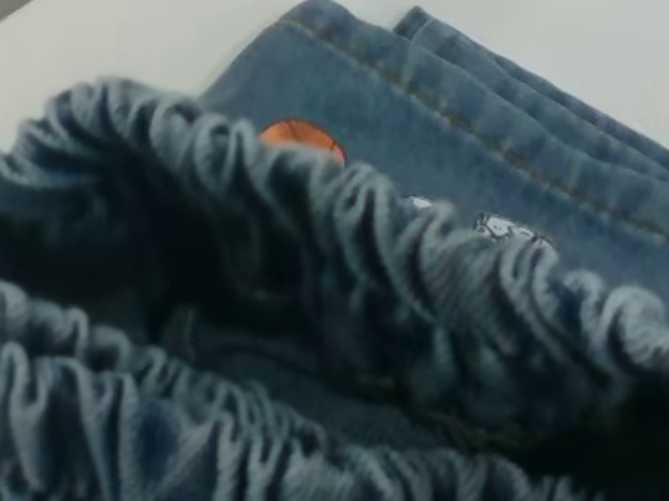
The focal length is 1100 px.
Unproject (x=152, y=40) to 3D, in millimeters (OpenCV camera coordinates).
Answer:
(-62, -72, 376)

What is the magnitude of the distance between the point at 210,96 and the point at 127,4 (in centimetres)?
5.0

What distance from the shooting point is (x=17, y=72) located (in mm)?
371

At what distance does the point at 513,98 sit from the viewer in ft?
1.182

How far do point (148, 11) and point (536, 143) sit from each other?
0.460 ft

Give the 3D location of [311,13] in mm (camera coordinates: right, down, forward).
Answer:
(-8, -81, 374)

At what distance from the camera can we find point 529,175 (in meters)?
0.350

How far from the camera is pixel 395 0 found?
1.249ft

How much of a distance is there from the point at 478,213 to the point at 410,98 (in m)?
0.046

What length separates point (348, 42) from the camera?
14.54 inches

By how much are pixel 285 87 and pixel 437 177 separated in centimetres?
5.9

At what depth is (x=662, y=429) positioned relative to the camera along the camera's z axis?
116 mm

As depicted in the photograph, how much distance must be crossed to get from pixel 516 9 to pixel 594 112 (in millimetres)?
47

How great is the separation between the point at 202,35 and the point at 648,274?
0.166 meters

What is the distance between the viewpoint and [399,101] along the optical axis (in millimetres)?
361

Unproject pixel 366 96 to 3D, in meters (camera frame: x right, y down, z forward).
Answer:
(0.011, -0.051, 0.362)

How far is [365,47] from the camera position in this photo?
0.368 meters

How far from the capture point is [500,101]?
0.359 meters
